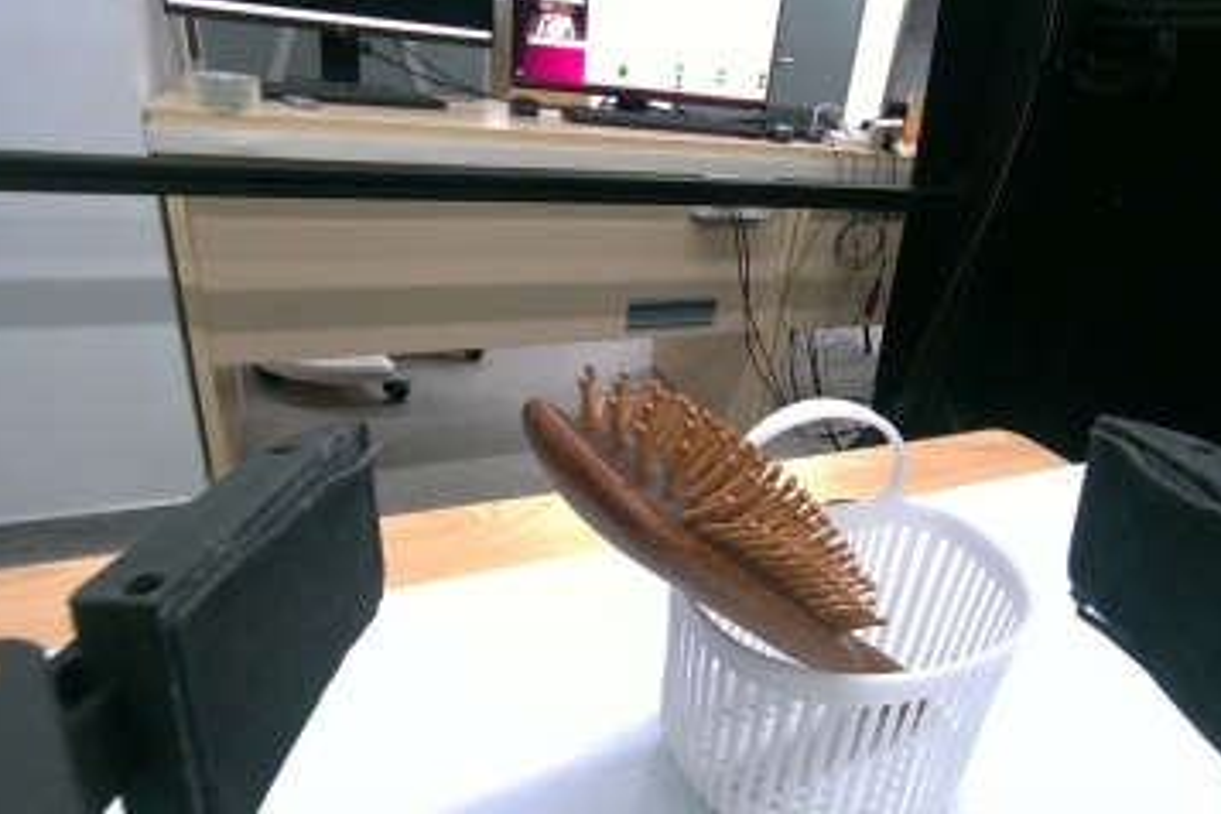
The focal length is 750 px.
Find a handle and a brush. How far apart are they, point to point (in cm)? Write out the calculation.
Handle: at (812, 412), depth ≈ 28.6 cm
Brush: at (672, 483), depth ≈ 18.6 cm
Difference in the image plane ≈ 6.0 cm
Depth difference = 28.6 - 18.6 = 10.0 cm
Total distance = √(difference in the image plane² + depth difference²) = √(6.0² + 10.0²) = 11.7 cm
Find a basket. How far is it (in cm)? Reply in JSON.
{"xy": [795, 737], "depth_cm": 24.3}
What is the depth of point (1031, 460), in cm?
61.3
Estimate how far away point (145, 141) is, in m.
1.079
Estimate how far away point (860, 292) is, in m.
1.757
